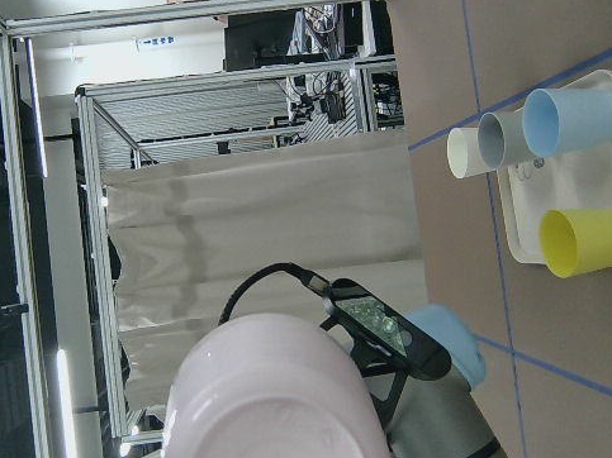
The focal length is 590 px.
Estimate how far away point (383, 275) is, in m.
1.910
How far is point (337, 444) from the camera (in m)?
0.282
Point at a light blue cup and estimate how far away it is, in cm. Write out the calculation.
Location: (563, 119)
Opposite edges: (573, 89), (573, 149)
Size in pixels = 149 - 89 = 60 px
True size: about 6.5 cm
Depth = focal length * true size / size in pixels = 590 * 6.5 / 60 = 63.9 cm
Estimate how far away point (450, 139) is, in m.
0.917
